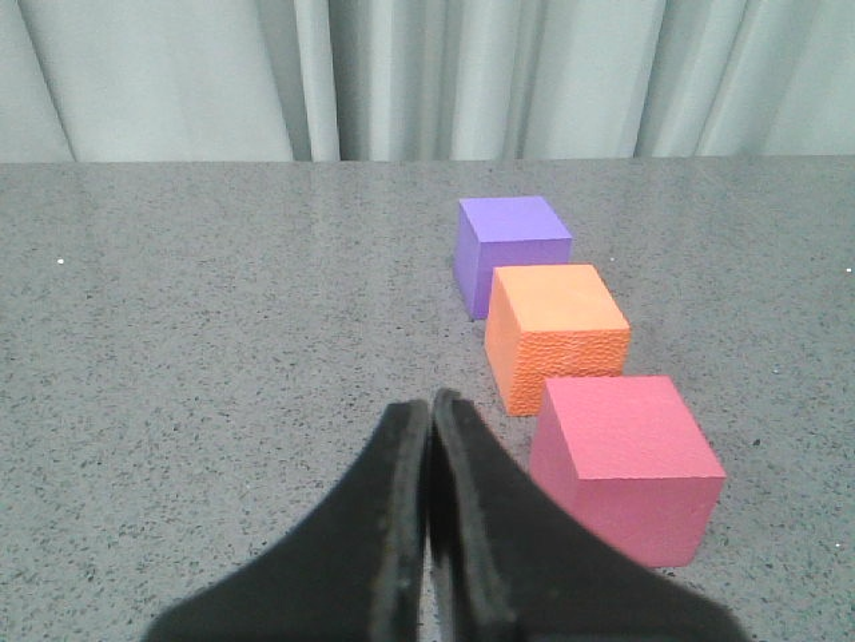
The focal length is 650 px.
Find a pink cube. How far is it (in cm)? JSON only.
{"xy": [624, 460], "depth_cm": 26.1}
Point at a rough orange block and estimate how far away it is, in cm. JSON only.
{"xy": [556, 324], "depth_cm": 33.5}
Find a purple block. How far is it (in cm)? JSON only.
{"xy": [517, 230], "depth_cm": 41.7}
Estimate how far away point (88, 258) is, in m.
0.478
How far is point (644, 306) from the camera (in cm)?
45.8
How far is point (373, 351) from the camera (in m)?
0.404
